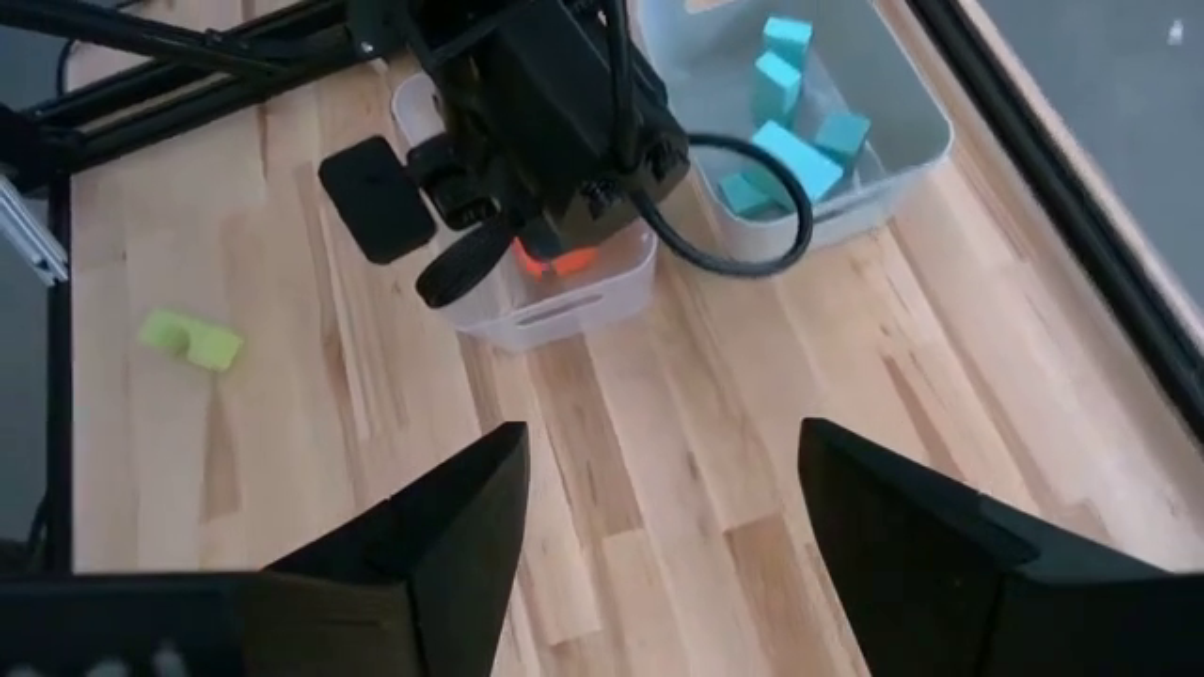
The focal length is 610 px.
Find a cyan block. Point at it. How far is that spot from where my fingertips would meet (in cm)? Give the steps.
Where the fingertips would meet: at (673, 444), depth ≈ 10.9 cm
Cyan block: at (779, 78), depth ≈ 39.6 cm
Ahead = object depth - fingertip depth = 39.6 - 10.9 = 28.7 cm
Right of the fingertips ≈ 9.7 cm
Down from the fingertips ≈ -19.0 cm
Total distance = √(ahead² + right² + down²) = √(28.7² + 9.7² + (-19.0)²) = 35.8 cm
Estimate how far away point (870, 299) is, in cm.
40.8
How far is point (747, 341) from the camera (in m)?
0.412
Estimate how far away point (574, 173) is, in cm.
21.2
